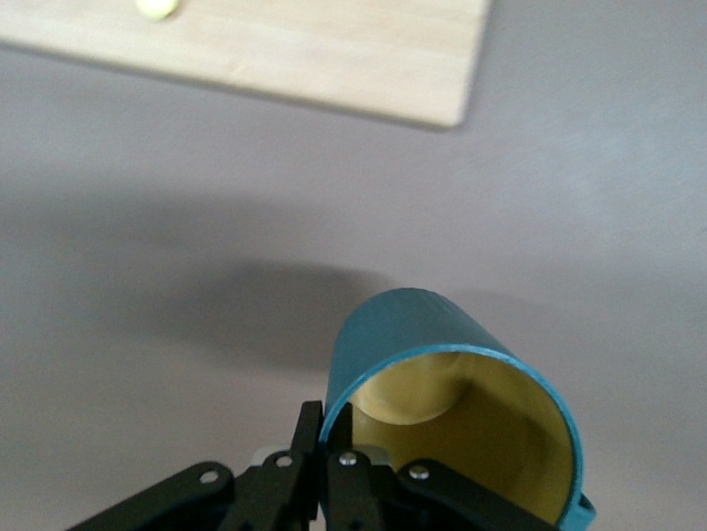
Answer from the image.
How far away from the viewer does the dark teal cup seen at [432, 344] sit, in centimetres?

The dark teal cup seen at [432, 344] sits about 12.7cm away.

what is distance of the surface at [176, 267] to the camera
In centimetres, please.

That's 31.1cm.

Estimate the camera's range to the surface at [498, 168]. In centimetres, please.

28.6cm, roughly.

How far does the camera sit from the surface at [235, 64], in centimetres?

Depth: 26.4cm.

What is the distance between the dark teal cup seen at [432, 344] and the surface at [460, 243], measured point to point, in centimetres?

Around 18.2cm, point to point.

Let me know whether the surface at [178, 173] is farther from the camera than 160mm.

Yep

